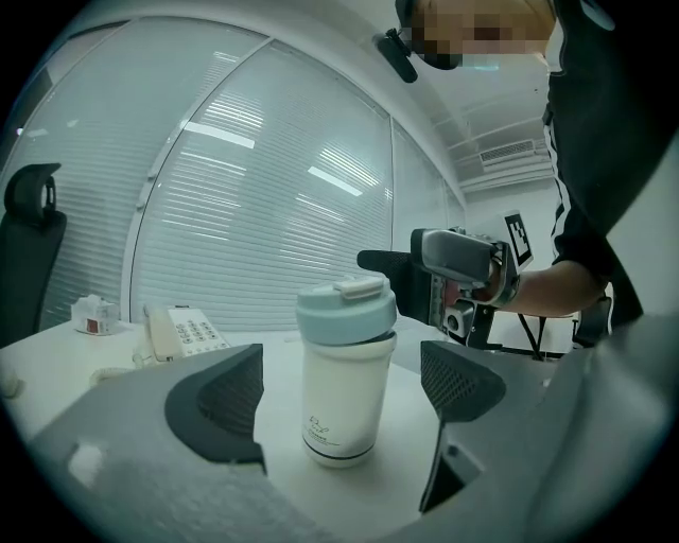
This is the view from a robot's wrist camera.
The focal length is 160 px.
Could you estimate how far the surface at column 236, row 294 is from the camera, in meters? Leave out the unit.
0.468
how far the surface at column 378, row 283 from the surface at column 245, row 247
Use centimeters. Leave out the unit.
51.9
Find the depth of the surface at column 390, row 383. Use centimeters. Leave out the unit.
27.5
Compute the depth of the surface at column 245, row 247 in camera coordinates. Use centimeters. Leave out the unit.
48.8
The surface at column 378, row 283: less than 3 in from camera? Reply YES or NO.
NO
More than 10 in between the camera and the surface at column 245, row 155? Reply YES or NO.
YES
